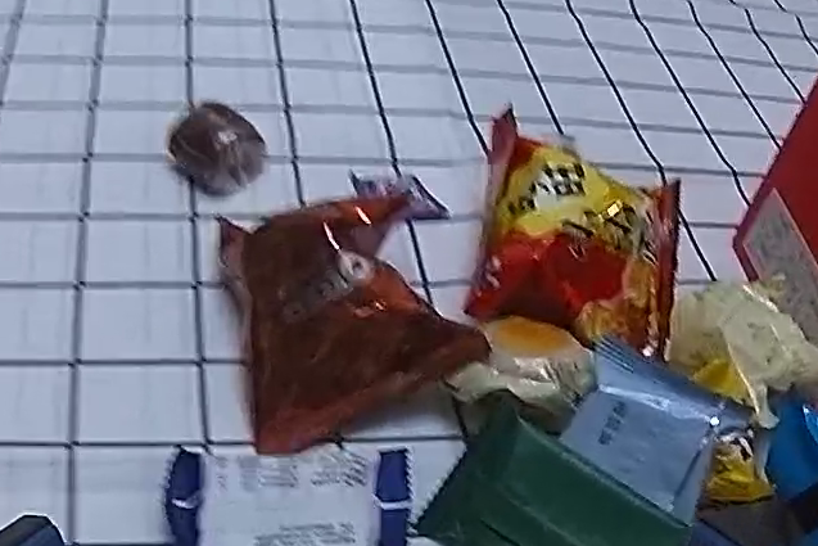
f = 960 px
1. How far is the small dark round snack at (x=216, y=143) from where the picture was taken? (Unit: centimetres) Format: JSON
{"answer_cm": 40.6}
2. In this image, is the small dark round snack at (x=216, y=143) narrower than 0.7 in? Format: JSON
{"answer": false}
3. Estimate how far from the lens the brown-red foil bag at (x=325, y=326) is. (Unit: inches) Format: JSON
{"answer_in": 13.2}
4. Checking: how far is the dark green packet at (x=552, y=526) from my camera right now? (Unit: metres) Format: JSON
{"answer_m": 0.312}
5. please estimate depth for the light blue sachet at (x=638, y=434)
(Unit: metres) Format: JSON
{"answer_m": 0.320}
